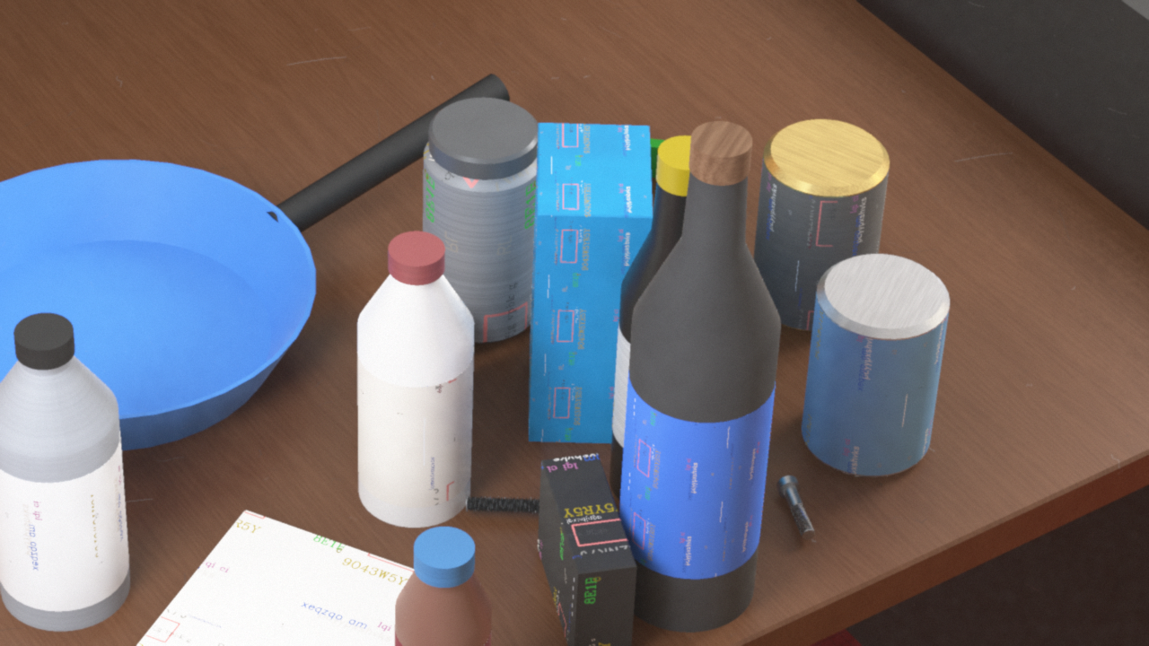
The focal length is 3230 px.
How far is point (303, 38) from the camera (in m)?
2.15
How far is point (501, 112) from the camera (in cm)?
186.1
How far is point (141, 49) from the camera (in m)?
2.13
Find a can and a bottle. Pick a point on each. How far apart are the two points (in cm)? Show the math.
Can: at (816, 209), depth ≈ 187.0 cm
Bottle: at (59, 484), depth ≈ 165.2 cm
Offset across the image ≈ 43.0 cm
Depth offset = 187.0 - 165.2 = 21.8 cm
Distance = sqrt(offset across the image^2 + depth offset^2) = sqrt(43.0^2 + 21.8^2) = 48.2 cm
